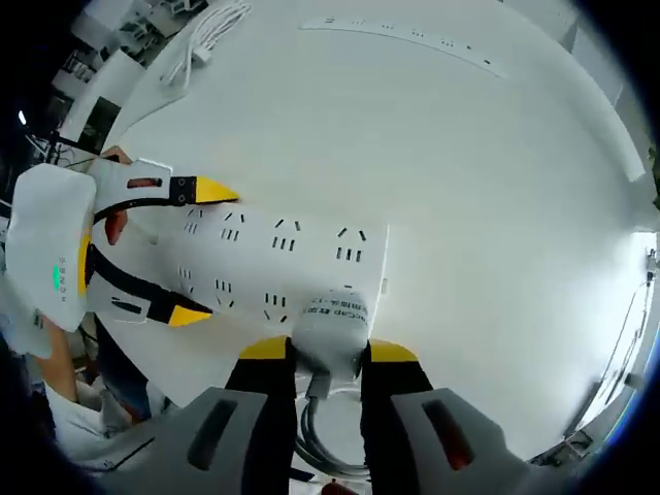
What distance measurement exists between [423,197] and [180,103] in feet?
1.34

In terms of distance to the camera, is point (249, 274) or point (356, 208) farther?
point (356, 208)

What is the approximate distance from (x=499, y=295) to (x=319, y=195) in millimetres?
218

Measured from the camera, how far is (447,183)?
190 millimetres

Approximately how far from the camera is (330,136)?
0.679ft

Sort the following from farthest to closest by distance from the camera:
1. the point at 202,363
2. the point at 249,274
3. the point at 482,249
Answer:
the point at 202,363, the point at 482,249, the point at 249,274

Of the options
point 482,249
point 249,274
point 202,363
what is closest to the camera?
point 249,274

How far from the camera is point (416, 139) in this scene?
196mm

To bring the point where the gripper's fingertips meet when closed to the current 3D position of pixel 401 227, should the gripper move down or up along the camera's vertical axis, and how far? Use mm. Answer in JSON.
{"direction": "up", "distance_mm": 73}

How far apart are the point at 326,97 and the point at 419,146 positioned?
12.1 cm

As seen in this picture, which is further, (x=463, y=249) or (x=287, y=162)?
(x=287, y=162)

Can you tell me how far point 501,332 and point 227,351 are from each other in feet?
1.03

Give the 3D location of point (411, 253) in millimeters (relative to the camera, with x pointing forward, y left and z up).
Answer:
(191, -75, -6)

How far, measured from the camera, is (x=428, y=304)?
187 millimetres

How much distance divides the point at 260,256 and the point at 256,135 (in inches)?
5.98

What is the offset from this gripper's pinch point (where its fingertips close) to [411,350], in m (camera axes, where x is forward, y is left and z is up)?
(0.058, -0.068, -0.046)

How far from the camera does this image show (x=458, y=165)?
18.9 cm

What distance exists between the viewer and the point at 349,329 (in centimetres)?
9.6

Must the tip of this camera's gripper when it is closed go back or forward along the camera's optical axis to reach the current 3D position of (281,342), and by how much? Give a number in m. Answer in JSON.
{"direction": "back", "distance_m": 0.029}

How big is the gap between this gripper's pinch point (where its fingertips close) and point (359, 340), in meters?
0.04

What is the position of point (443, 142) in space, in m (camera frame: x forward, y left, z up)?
(0.192, -0.121, 0.112)

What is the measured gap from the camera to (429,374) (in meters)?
0.18

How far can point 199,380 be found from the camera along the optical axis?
0.704ft

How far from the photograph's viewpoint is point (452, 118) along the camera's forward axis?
19.1 centimetres

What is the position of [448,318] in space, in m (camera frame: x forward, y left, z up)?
(0.183, -0.115, -0.070)

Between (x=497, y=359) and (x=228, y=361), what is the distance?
0.32 m
